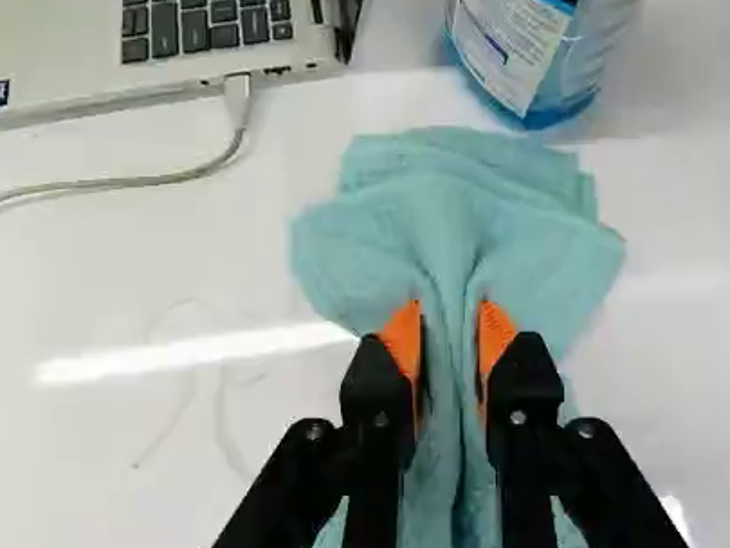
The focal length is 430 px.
From where the camera stands, is pixel 173,467 or pixel 292,92 closer?
A: pixel 173,467 B: pixel 292,92
A
How far does the camera sit from pixel 36,507?
A: 0.238m B: 0.163m C: 0.507m D: 0.347m
A
Which is closer to the camera if you compare pixel 128,300 and pixel 673,453?
A: pixel 673,453 B: pixel 128,300
A
Give me the depth of pixel 325,381.
A: 0.107m B: 0.230m
B
Give the 3D distance separating pixel 262,384 and pixel 673,453.
A: 0.442m B: 0.209m
B
Range to pixel 262,384?
A: 0.235m B: 0.388m
A
